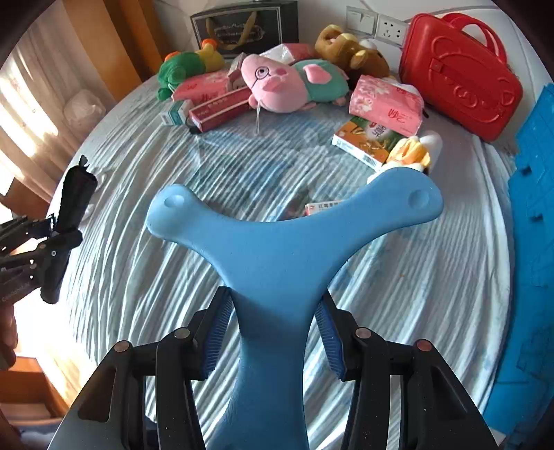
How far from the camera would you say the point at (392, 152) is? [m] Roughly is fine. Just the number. 0.26
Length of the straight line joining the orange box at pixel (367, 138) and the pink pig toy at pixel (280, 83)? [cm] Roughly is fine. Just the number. 17
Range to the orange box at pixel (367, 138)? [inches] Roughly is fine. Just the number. 11
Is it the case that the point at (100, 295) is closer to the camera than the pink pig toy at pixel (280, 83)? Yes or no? yes
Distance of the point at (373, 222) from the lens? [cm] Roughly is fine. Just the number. 12
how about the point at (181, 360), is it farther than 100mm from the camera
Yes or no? no
